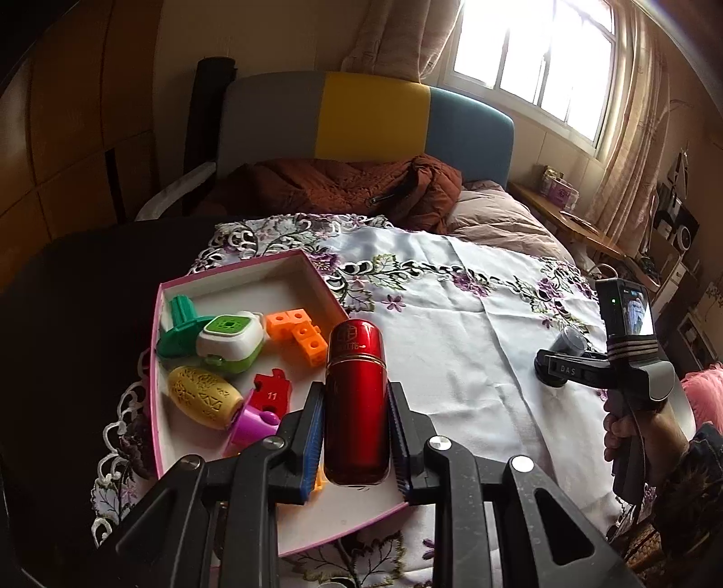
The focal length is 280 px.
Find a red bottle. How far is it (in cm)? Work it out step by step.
Location: (356, 398)
Endpoints: (324, 403), (387, 402)
Apparent span = √((387 - 324)² + (403 - 402)²) = 63 px
Real span ≈ 2.5 cm
Depth = focal length · real span / apparent span = 280 · 2.5 / 63 = 11.1 cm
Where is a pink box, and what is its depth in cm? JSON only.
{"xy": [156, 362], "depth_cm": 20.8}
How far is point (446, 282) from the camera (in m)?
0.396
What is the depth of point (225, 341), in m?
0.200
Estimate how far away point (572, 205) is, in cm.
109.4
